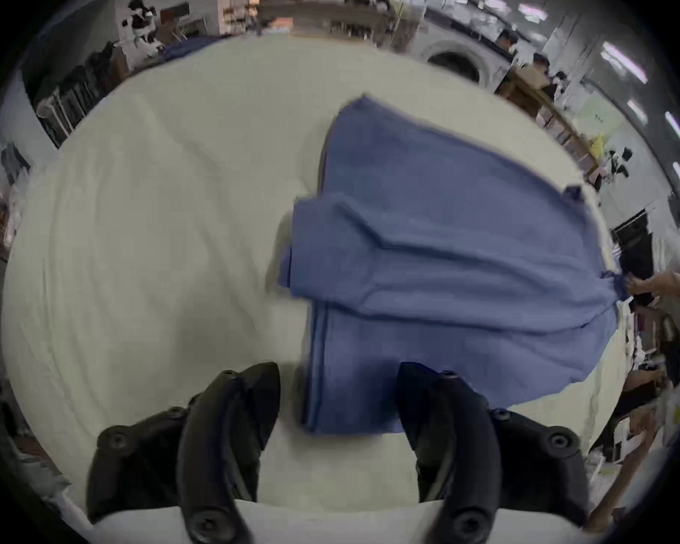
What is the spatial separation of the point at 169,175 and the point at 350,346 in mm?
196

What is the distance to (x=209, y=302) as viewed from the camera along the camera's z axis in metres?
0.106

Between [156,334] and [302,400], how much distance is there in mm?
98

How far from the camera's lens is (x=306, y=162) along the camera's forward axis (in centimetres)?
15.0

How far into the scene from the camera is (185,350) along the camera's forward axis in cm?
9.5

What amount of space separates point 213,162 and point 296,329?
0.148 m

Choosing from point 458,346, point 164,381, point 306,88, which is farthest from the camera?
point 306,88

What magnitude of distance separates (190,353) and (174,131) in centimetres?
22.4

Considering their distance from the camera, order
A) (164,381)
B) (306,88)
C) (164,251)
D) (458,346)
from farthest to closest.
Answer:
(306,88)
(458,346)
(164,251)
(164,381)

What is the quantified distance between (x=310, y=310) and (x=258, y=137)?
15.7 cm

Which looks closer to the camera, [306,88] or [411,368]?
[411,368]

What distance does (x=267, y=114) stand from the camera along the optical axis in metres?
0.168

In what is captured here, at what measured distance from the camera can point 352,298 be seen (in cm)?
11.3

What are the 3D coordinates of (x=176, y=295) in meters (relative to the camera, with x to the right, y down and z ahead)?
(-0.100, 0.014, 0.103)

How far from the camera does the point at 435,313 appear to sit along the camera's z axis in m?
0.135

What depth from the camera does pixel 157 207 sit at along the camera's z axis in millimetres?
118

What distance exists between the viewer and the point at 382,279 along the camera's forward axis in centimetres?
11.9

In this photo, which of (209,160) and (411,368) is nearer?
(411,368)

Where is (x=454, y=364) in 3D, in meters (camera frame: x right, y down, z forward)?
(0.085, 0.068, 0.131)

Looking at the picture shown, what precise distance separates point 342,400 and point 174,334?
105 mm

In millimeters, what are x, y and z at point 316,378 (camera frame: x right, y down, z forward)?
(-12, 57, 102)

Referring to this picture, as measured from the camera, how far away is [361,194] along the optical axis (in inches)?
5.41

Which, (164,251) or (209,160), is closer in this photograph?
(164,251)
